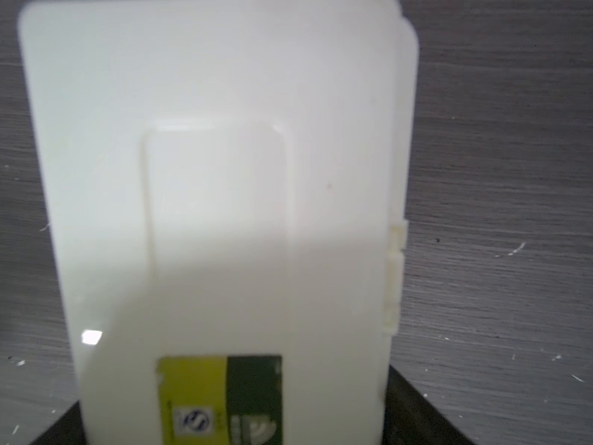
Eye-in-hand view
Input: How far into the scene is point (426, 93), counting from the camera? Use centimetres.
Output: 17.6 cm
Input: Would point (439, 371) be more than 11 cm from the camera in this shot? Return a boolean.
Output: True
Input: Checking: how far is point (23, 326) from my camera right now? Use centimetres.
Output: 18.5 cm
